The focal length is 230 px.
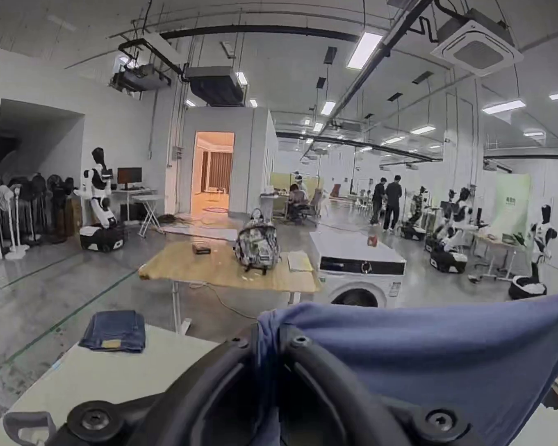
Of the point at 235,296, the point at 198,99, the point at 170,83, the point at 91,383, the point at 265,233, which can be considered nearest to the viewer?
the point at 91,383

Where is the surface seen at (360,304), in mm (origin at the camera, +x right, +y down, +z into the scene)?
(553, 547, 1454)

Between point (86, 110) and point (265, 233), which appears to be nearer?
point (265, 233)

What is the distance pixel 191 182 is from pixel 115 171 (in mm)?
2178

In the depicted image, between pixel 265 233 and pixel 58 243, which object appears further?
pixel 58 243

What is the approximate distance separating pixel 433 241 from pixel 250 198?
4.669 meters

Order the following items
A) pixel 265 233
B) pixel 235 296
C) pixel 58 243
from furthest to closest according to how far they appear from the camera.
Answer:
pixel 58 243 → pixel 235 296 → pixel 265 233

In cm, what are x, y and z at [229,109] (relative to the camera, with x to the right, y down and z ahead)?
(-132.8, -313.5, 583.3)

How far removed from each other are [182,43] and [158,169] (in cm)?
334.1

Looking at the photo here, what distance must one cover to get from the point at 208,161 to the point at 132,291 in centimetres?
518.8

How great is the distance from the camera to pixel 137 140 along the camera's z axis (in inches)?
195.71

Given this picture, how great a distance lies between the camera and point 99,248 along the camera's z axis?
9.024ft

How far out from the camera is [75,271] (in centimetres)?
215.4

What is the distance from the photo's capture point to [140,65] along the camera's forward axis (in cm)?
375.1

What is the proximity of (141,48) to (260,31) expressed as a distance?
281.2 cm

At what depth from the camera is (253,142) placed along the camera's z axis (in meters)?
6.026

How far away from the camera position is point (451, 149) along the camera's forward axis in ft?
17.564

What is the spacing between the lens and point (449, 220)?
158.61 inches

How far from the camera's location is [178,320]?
4.728 feet

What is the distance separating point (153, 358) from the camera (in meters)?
0.700

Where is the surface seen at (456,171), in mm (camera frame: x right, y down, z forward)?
(4999, -1417, 5265)

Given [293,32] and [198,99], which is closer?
[293,32]

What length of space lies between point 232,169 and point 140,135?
2651 millimetres
